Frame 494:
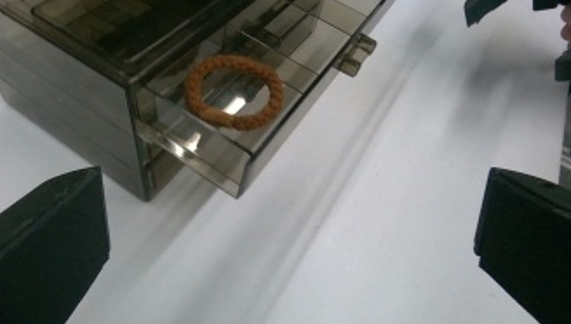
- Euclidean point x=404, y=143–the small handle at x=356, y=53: 11.8 centimeters
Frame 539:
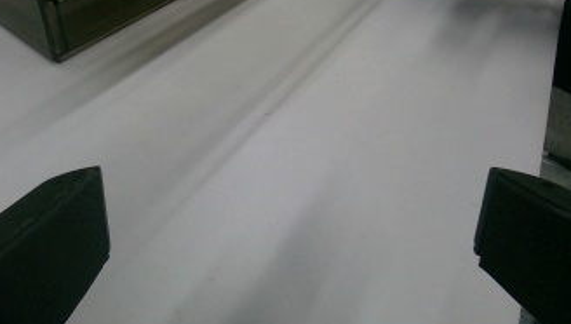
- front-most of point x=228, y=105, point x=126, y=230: Point x=126, y=230
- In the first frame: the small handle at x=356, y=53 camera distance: 22.2 centimeters
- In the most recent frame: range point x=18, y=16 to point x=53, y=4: 2.6 centimeters
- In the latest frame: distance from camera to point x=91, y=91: 17.9 centimeters
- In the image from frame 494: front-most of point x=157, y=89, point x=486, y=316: Point x=157, y=89
